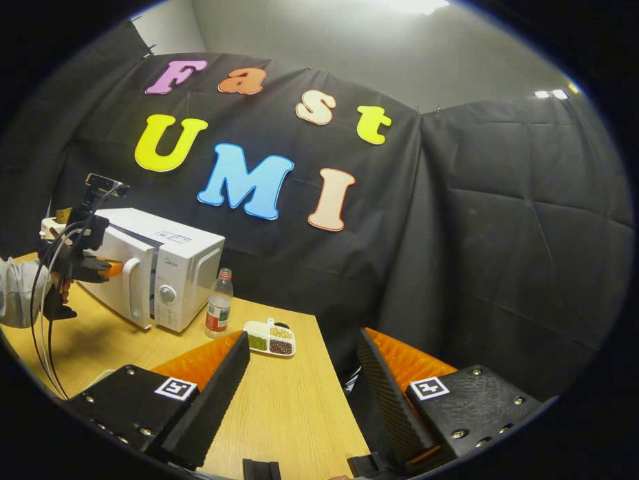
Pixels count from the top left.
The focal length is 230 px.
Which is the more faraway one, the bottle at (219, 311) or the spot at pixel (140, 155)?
the spot at pixel (140, 155)

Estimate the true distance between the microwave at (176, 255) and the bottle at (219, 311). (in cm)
19.9 centimetres

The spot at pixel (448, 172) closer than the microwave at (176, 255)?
no

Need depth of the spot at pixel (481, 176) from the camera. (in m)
0.522 metres

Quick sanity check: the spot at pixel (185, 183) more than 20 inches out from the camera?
yes

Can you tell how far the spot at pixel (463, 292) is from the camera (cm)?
54.3 centimetres

